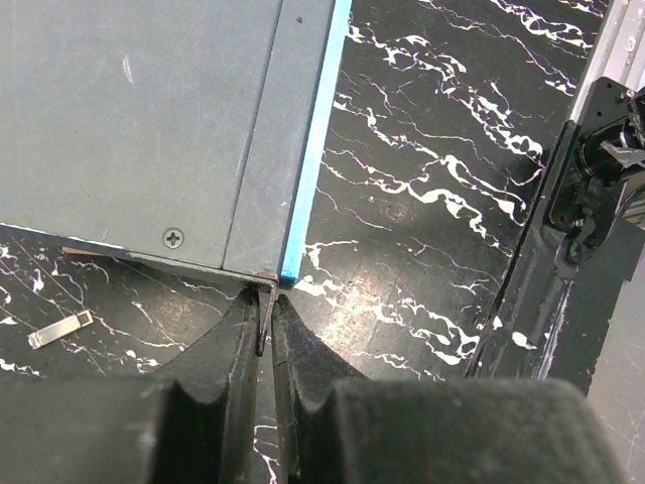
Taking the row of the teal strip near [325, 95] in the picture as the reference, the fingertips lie below it.
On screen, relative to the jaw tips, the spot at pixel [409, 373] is lower.
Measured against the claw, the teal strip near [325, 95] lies right.
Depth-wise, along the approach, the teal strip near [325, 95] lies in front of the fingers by 3 centimeters.
